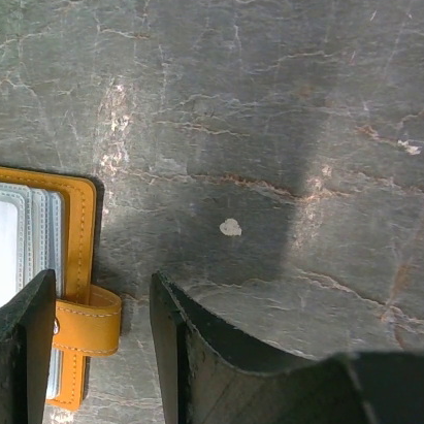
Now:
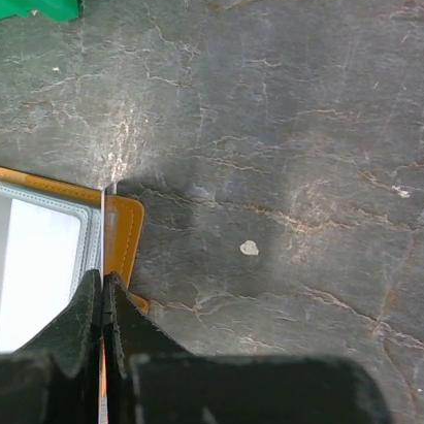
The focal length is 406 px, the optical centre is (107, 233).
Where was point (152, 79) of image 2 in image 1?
[103, 33]
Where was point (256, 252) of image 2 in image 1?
[238, 231]
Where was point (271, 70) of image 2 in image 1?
[244, 8]
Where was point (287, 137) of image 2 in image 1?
[267, 91]
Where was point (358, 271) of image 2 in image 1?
[361, 248]
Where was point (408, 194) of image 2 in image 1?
[418, 150]
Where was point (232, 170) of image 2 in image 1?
[205, 136]
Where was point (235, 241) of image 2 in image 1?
[214, 221]
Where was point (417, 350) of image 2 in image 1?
out of view
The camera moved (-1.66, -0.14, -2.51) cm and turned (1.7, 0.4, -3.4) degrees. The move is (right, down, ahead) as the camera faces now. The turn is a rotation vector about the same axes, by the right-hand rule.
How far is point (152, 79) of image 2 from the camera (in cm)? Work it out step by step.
Match in image 1: (103, 33)
Lens distortion: small
With the camera's turn undone = (103, 33) rotated by (-1.7, -0.4, 3.4) degrees = (112, 48)
Shift in x = 112 - 152 = -40 px
Pixels from centre = 112 - 107 = 5 px
Depth = (focal length × move right - pixels from centre × move ahead) / shift = (406 × (-1.66) - 5 × (-2.51)) / (-40) = (-673.96 - (-12.55)) / (-40) = -661.41 / (-40) = 16.5 cm
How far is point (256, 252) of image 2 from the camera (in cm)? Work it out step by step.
Match in image 1: (238, 231)
Lens distortion: small
With the camera's turn undone = (238, 231) rotated by (-1.7, -0.4, 3.4) degrees = (234, 251)
Shift in x = 234 - 256 = -22 px
Pixels from centre = 234 - 107 = 127 px
Depth = (focal length × move right - pixels from centre × move ahead) / shift = (406 × (-1.66) - 127 × (-2.51)) / (-22) = (-673.96 - (-318.77)) / (-22) = -355.19 / (-22) = 16.1 cm
